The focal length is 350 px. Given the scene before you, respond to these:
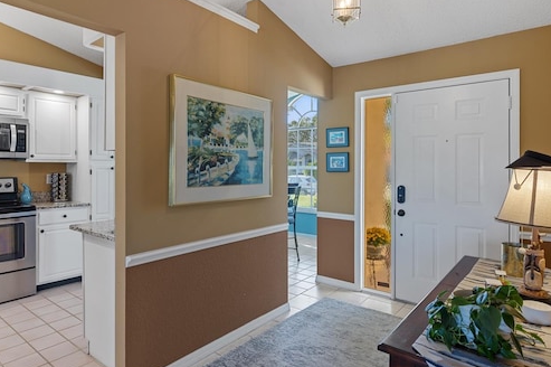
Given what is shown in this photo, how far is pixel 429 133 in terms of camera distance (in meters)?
3.44

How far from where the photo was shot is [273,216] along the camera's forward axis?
324 cm

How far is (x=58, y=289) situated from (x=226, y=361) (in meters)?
2.52

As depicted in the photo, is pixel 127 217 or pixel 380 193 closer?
pixel 127 217

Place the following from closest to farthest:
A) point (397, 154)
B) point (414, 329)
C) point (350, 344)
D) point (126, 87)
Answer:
point (414, 329) < point (126, 87) < point (350, 344) < point (397, 154)

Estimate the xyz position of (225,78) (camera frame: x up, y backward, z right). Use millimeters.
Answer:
(811, -2684, -391)

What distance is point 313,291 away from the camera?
13.1ft

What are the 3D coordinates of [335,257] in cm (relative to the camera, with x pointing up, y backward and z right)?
(-85, -413, 69)

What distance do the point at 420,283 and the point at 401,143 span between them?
54.7 inches

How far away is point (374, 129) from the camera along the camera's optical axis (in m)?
3.92

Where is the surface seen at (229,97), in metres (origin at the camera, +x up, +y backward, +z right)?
(0.66, -2.67, -0.35)

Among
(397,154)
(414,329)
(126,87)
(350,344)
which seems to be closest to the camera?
(414,329)

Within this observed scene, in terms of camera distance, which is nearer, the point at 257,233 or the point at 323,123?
the point at 257,233

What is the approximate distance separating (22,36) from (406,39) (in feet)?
13.7

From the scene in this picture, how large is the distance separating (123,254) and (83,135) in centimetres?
272

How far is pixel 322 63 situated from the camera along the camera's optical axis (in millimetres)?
3838

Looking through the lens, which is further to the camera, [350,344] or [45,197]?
[45,197]

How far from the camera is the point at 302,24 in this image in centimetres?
327

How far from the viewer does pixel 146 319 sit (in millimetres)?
2197

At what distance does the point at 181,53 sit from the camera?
7.67ft

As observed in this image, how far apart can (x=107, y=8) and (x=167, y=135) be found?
80 centimetres

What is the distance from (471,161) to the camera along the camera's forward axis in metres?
3.24

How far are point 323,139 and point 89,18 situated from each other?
2.82 m
